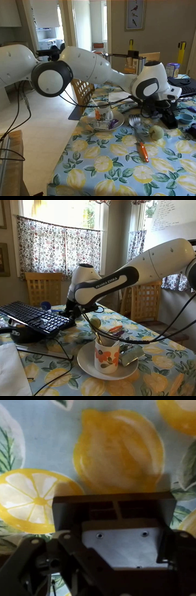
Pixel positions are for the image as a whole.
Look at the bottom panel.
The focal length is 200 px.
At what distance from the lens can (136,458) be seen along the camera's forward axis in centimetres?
15.2

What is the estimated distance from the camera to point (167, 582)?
0.294 ft

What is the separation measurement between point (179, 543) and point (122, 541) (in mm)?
41

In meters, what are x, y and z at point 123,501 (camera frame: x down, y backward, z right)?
(0.003, -0.165, 0.021)

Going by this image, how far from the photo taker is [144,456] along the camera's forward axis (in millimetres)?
151

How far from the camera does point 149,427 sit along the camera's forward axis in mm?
137

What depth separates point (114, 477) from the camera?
0.161 m

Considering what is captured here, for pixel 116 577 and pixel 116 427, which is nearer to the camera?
pixel 116 577

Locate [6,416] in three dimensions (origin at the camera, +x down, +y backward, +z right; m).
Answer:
(-0.051, -0.120, -0.057)

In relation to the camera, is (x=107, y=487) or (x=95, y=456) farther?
(x=107, y=487)

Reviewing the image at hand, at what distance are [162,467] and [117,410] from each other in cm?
5.9

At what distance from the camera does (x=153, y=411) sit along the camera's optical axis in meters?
0.131

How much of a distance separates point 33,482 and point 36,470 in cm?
1.2

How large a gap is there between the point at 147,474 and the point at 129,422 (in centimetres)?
4.7

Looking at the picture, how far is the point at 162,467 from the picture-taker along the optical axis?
6.32 inches

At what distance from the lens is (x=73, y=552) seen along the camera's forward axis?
103 millimetres

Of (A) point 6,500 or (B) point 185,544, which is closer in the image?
(B) point 185,544
